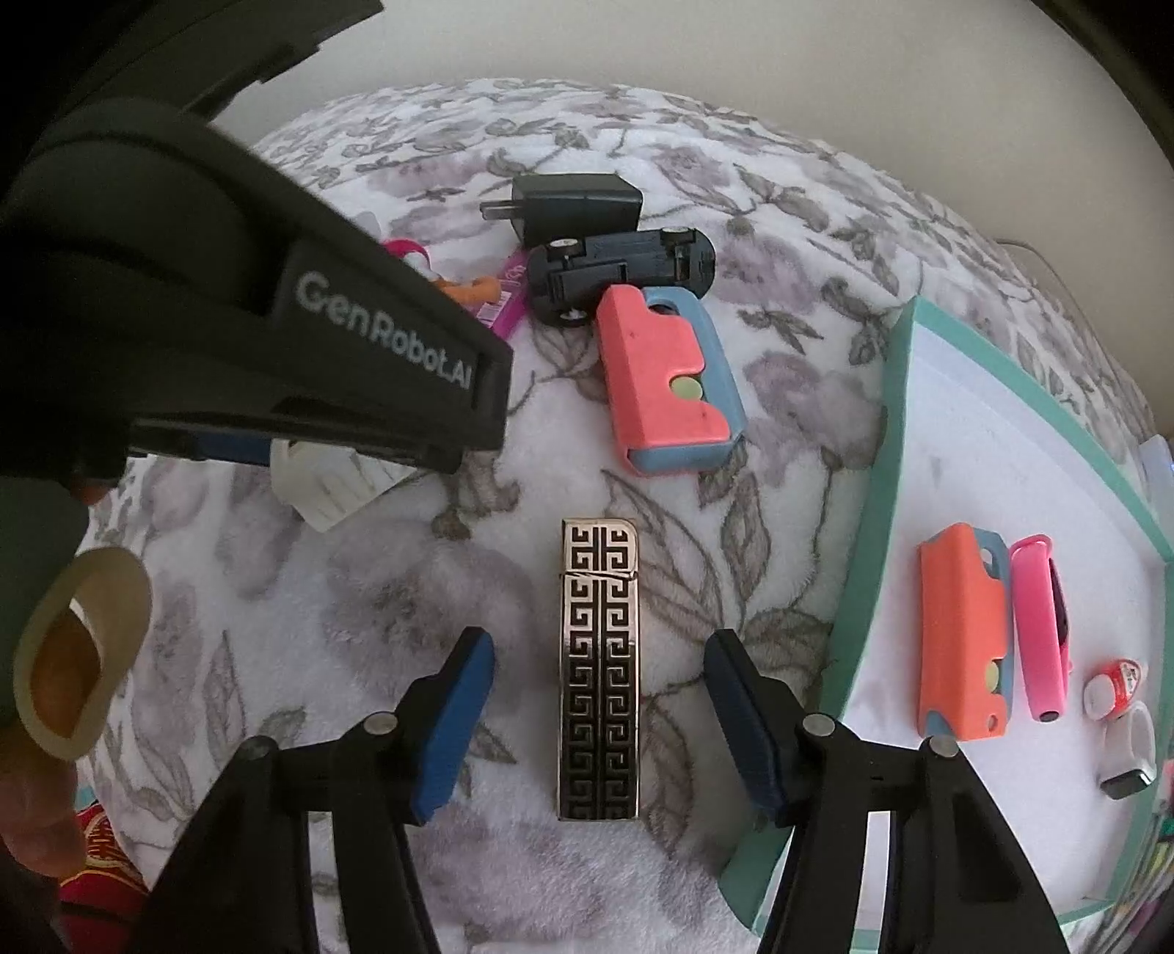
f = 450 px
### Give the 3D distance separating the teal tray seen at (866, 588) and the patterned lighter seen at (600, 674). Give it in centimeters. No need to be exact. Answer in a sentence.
Measured in 3D, the distance from the teal tray to the patterned lighter is 7 cm.

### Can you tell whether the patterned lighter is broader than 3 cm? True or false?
False.

